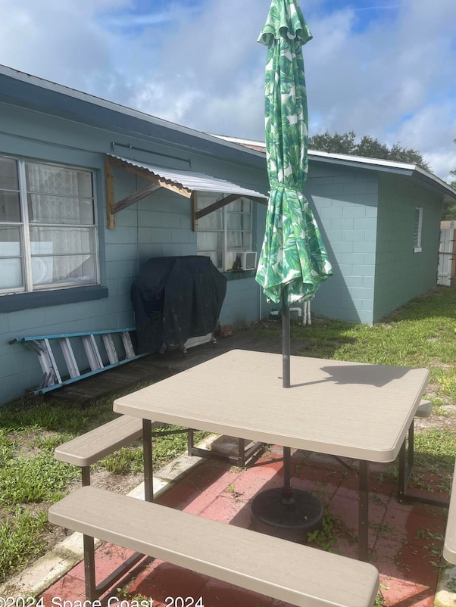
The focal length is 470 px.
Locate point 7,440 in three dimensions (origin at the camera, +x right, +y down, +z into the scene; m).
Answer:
(-1.78, 1.11, 3.81)

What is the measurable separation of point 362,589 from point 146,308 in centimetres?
477

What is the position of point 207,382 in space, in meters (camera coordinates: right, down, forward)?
(-0.12, 0.47, 2.81)

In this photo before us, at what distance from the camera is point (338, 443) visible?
189 centimetres

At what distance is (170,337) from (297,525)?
3592 mm

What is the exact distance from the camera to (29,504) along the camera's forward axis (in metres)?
2.97

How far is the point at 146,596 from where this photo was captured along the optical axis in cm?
219

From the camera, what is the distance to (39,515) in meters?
2.81

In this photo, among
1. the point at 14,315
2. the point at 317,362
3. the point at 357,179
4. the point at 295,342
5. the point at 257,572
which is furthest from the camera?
the point at 357,179

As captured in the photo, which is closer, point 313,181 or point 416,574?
point 416,574

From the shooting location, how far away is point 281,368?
3.12m

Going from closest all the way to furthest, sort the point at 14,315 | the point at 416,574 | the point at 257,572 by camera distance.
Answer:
1. the point at 257,572
2. the point at 416,574
3. the point at 14,315

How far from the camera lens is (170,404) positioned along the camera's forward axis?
2411mm

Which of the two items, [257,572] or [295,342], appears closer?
[257,572]

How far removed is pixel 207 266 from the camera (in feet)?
21.2

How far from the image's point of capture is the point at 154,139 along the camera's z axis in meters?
6.44

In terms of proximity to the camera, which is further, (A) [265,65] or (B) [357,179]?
(B) [357,179]

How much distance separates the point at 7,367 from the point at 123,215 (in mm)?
2355

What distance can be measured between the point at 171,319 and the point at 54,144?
235 centimetres

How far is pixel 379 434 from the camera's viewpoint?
1953mm

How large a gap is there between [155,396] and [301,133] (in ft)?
5.27

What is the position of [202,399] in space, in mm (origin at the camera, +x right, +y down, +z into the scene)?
(-134, 506, 2490)

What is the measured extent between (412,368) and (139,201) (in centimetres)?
434
